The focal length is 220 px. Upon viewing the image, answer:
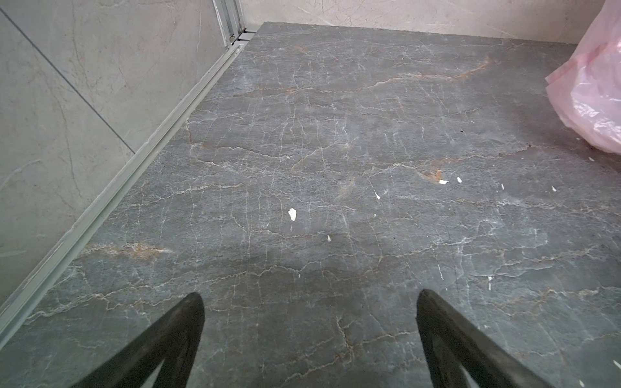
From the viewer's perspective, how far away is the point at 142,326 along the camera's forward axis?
13.4 centimetres

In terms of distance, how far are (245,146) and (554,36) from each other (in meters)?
0.46

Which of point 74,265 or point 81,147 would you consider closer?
point 74,265

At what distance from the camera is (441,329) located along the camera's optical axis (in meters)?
0.08

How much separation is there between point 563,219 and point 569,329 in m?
0.08

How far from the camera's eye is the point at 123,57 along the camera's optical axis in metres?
0.25

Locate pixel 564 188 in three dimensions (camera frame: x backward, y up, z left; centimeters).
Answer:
(-17.6, -0.2, -20.6)

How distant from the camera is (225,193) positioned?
0.609 feet

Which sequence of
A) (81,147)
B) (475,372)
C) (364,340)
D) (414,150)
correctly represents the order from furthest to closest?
(81,147) > (414,150) > (364,340) > (475,372)

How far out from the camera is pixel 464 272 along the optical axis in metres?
0.14

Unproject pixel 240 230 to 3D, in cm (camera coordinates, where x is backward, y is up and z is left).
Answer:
(-16.6, -3.1, 5.4)

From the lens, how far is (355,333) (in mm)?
128

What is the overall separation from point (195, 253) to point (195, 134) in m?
0.12

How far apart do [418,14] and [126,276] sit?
0.47 metres

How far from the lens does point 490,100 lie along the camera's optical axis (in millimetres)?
241

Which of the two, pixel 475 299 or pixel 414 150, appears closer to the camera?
pixel 475 299

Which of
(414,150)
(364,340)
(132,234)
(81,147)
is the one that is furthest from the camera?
(81,147)

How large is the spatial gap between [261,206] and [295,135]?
8.1 cm

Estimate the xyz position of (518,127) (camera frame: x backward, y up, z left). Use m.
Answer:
(-0.215, 0.054, -0.207)

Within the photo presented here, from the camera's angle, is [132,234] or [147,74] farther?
[147,74]

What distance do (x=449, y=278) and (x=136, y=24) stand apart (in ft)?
1.32

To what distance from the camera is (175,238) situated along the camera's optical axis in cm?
16.5

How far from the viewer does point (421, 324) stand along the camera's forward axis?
0.09 metres
